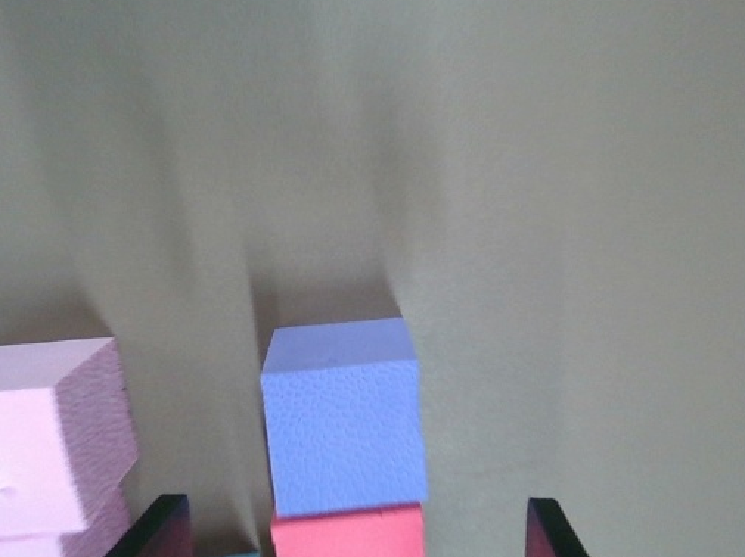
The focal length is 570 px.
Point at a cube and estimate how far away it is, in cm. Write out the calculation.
Position in the image: (341, 380)
Edge pixels: (266, 424), (417, 411)
Apparent size = sqrt((417 - 266)**2 + (424 - 411)**2) = 152 px
True size ~ 5.4 cm
Depth = focal length * true size / apparent size = 570 * 5.4 / 152 = 20.2 cm
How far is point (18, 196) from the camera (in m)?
0.24
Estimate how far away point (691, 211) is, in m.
0.27
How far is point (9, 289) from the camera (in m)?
0.25
